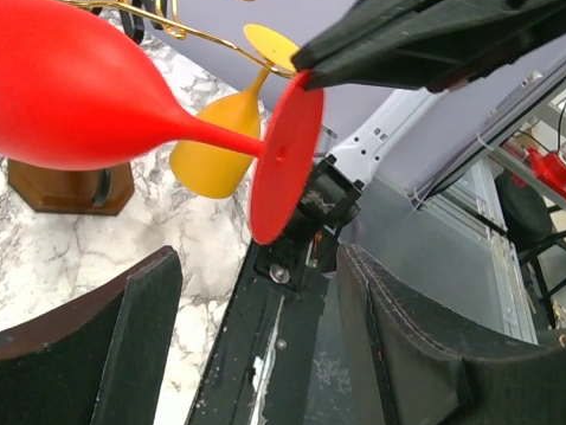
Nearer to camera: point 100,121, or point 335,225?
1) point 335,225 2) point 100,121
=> 2) point 100,121
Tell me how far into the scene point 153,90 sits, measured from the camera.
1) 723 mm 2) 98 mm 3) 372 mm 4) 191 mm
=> 4) 191 mm
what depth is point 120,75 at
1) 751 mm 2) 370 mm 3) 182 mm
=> 3) 182 mm
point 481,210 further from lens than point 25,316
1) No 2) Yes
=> 2) Yes
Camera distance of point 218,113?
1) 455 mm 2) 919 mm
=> 1) 455 mm
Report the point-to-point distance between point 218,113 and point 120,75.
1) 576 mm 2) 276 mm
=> 2) 276 mm
